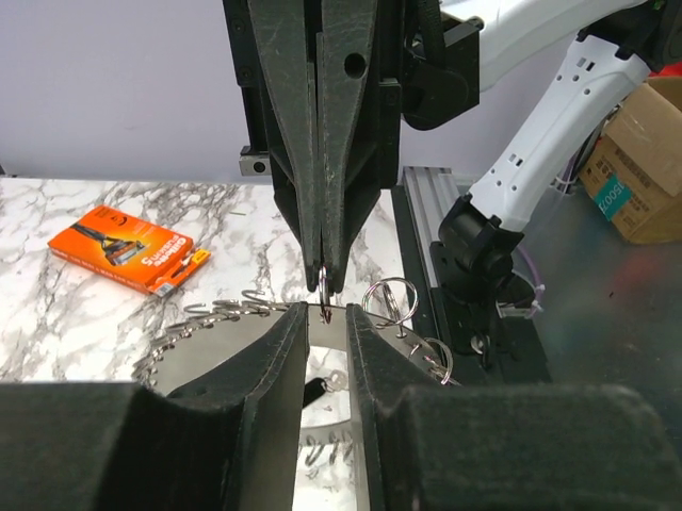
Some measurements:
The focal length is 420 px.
**Is it the case that the spot at (228, 386) lies farther from the camera than the spot at (650, 335)?
a: Yes b: No**
b: No

**depth from camera for the spot at (475, 191)
a: 482 millimeters b: 734 millimeters c: 1119 millimeters d: 1705 millimeters**
a: 482 millimeters

**Taking depth into account, what's the distance between the spot at (228, 386) and the spot at (537, 339)?
a: 1087 millimeters b: 541 millimeters c: 269 millimeters**
b: 541 millimeters

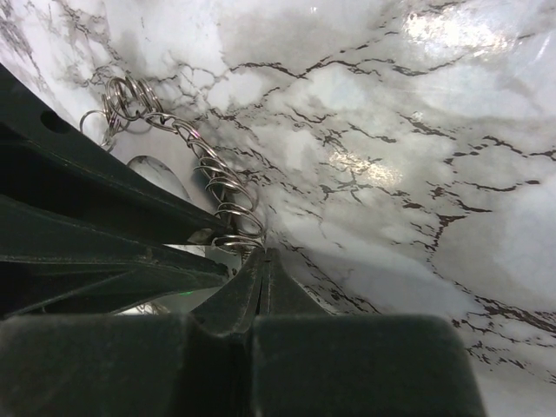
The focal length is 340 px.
**Is it the case that the spot at (405, 220) lies farther from the camera than the spot at (542, 118)?
a: Yes b: No**
a: Yes

**depth from camera for the spot at (421, 96)
a: 181 millimeters b: 51 millimeters c: 96 millimeters d: 27 millimeters**
c: 96 millimeters

**Taking depth into account, what's the distance between the spot at (226, 323) and the spot at (301, 51)?
a: 47 millimeters b: 91 millimeters**
b: 91 millimeters

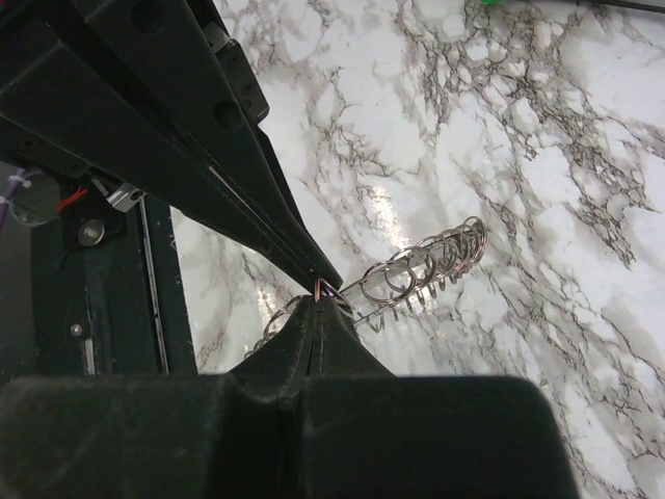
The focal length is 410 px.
**Is it the case that the spot at (261, 169) lies farther from the camera than the spot at (477, 141)?
a: No b: Yes**
a: No

**depth from camera for the spot at (186, 23)
a: 99 millimeters b: 216 millimeters c: 45 millimeters**
a: 99 millimeters

**Taking depth into account, what's the distance between the spot at (477, 141) and the spot at (321, 123)?
a: 22 millimeters b: 82 millimeters c: 42 millimeters d: 158 millimeters**
d: 158 millimeters

